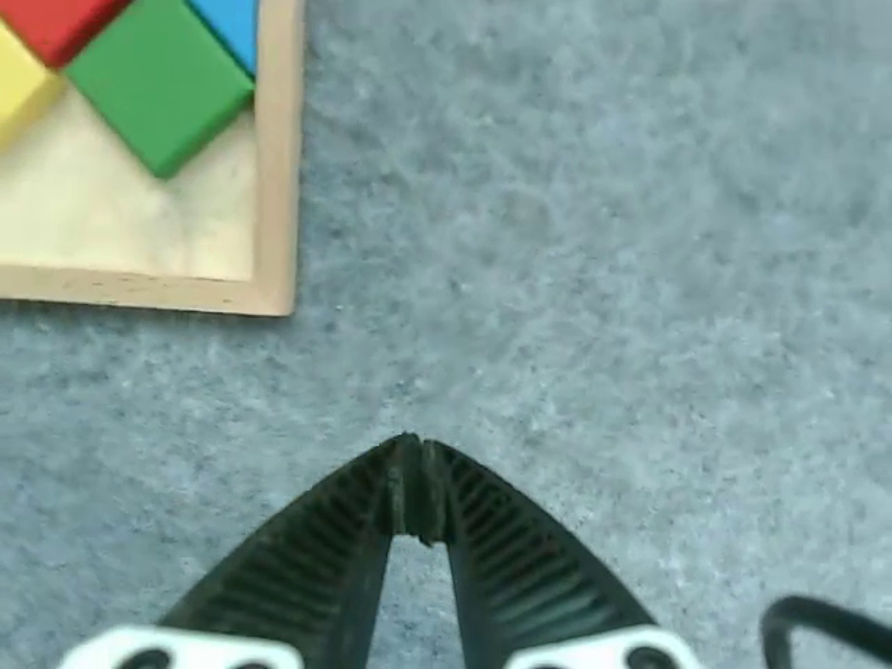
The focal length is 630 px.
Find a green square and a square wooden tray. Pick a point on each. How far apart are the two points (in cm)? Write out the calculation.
Green square: at (156, 73), depth ≈ 16.0 cm
Square wooden tray: at (240, 268), depth ≈ 17.4 cm
Offset in the image plane ≈ 5.1 cm
Depth offset = 17.4 − 16.0 = 1.4 cm
Straight-line distance = √(offset in the image plane² + depth offset²) = √(5.1² + 1.4²) = 5.3 cm
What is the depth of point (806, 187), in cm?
17.0
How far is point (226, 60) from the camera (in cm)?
16.0
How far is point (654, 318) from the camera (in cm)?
17.7
